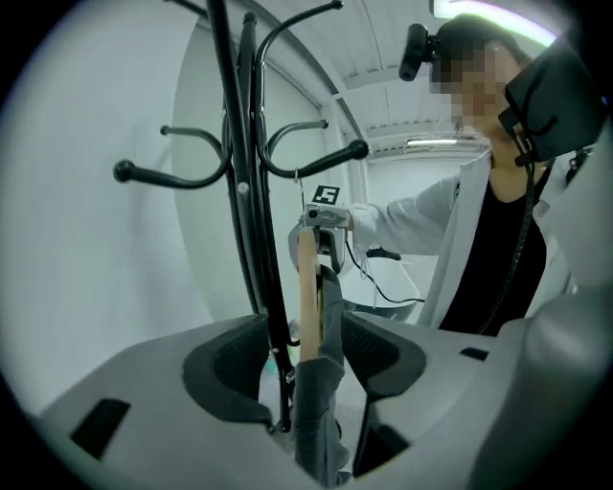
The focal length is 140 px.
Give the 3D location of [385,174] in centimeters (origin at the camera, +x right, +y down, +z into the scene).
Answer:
(267.9, -245.9, 436.8)

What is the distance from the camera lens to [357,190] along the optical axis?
2.630 metres

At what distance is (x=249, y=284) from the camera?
0.598 ft

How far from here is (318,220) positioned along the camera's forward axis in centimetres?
29.1

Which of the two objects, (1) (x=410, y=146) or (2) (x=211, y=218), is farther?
(1) (x=410, y=146)

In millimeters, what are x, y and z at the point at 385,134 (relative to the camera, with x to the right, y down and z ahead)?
(1847, -2660, 2704)

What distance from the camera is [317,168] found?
0.449ft

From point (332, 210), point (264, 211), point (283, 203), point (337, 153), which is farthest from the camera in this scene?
point (283, 203)

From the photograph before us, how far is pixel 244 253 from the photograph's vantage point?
0.557 feet

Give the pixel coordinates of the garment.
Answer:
(321,403)

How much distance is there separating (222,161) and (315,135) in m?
1.737

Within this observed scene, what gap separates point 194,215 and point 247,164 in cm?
55.6

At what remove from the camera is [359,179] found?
8.381ft

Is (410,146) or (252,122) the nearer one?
(252,122)

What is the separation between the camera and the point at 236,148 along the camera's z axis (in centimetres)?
12.9

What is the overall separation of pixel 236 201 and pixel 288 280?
39.04 inches

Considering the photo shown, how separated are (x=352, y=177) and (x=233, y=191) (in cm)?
290.9

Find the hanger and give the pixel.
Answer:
(307, 286)

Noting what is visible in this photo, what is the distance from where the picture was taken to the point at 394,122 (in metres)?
2.408
